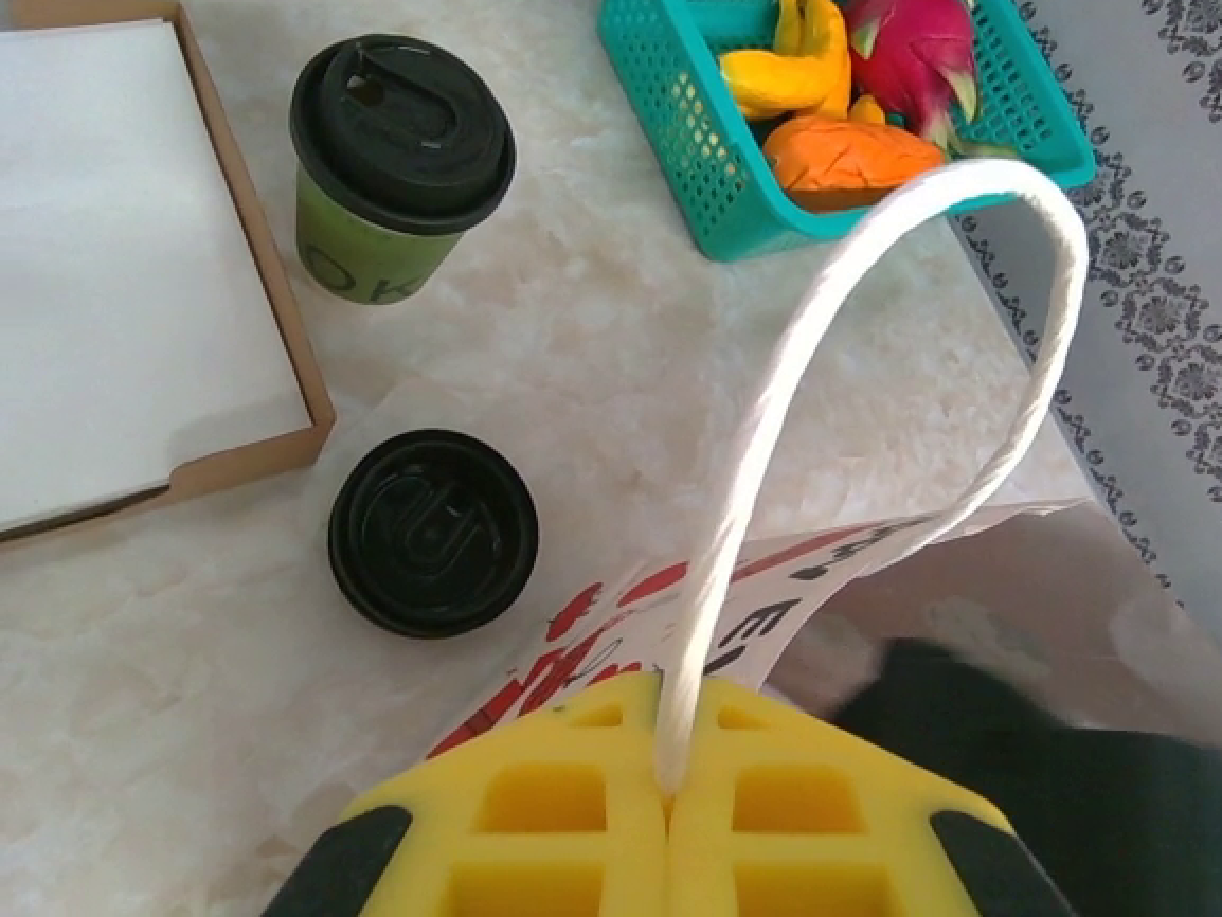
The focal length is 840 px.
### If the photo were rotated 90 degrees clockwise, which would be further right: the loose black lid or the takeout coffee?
The takeout coffee.

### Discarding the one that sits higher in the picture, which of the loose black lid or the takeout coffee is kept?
The loose black lid.

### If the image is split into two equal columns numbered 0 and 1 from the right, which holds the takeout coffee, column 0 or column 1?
Column 1.

